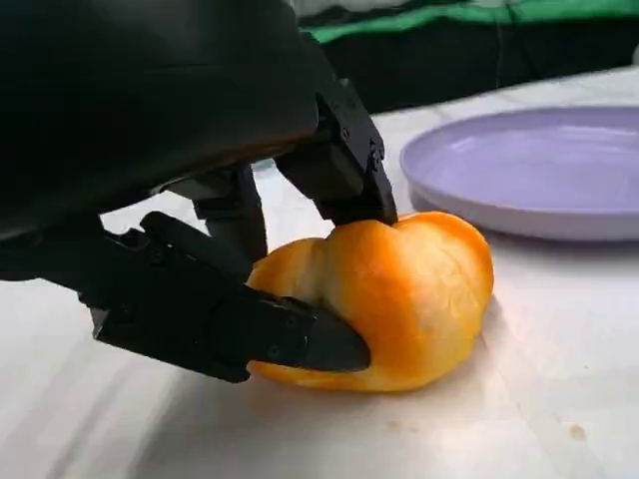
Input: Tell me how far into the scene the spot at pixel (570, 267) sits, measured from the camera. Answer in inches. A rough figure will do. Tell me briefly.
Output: The spot at pixel (570, 267) has a depth from the camera of 7 in.
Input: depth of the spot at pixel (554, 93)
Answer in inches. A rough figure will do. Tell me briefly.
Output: In this image, the depth of the spot at pixel (554, 93) is roughly 19 in.
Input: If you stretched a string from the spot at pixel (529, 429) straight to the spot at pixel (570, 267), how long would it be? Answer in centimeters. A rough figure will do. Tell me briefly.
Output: Going straight from the spot at pixel (529, 429) to the spot at pixel (570, 267) covers 9 cm.
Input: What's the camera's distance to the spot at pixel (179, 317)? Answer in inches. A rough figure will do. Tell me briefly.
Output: In this image, the depth of the spot at pixel (179, 317) is roughly 3 in.
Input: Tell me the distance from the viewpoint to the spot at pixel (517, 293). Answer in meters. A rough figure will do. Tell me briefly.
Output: The estimated depth of the spot at pixel (517, 293) from the camera is 0.17 m.
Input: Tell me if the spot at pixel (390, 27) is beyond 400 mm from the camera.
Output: yes
